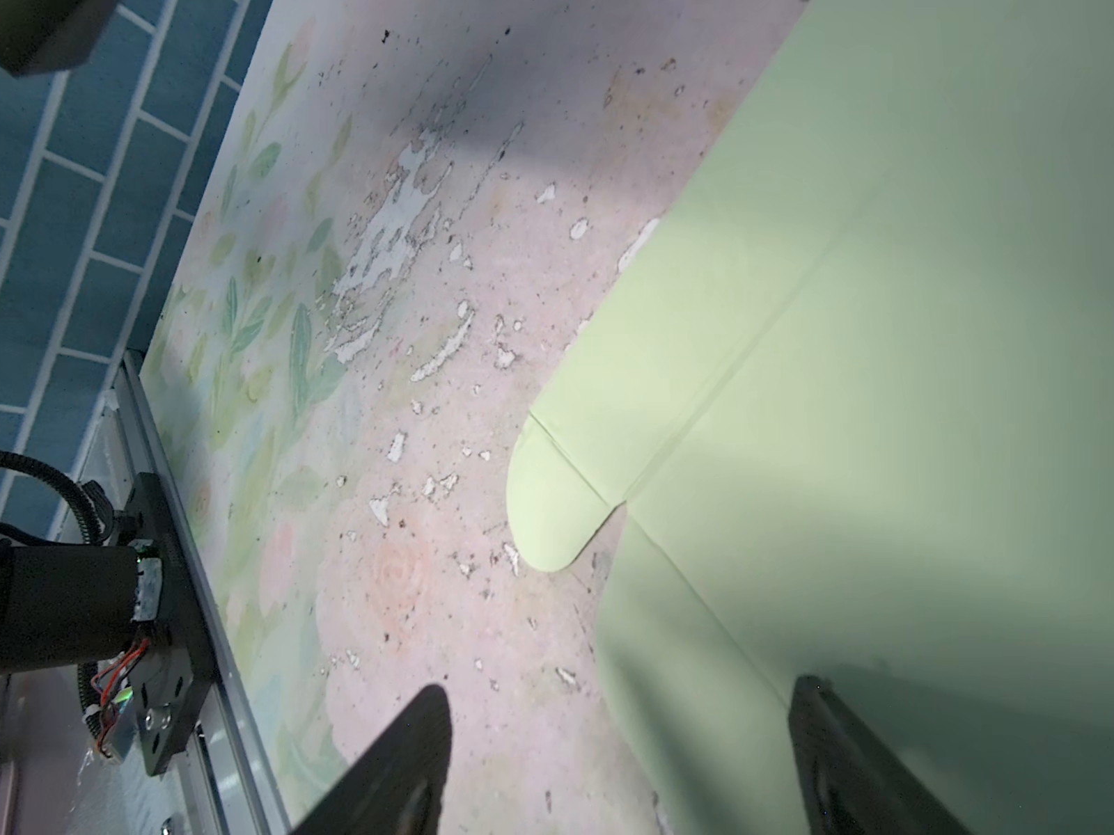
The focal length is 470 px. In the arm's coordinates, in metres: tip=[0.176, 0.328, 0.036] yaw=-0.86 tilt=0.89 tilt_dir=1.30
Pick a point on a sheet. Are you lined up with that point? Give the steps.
Sheet: at (947, 289)
Where the gripper would land if it went straight down: (668, 679)
Gap right in the image ≈ 0.067 m
Gap up in the image ≈ 0.077 m
Image right, in the arm's axes = (cos(yaw), sin(yaw)) = (cos(-0.86), sin(-0.86)) = (0.652, -0.758)
Image up, in the arm's axes = (-sin(yaw), cos(yaw)) = (0.758, 0.652)
Move = gap right * image right + gap up * image up = 0.067 * (0.652, -0.758) + 0.077 * (0.758, 0.652) = (0.102, -0.001) m
Goal = tip + move = (0.176, 0.328) + (0.102, -0.001) = (0.278, 0.327) m
Distance to move = sqrt(0.102^2 + (-0.001)^2) = 0.102 m
Lined up (within 0.02 m)? 0.102 >= 0.02, so no
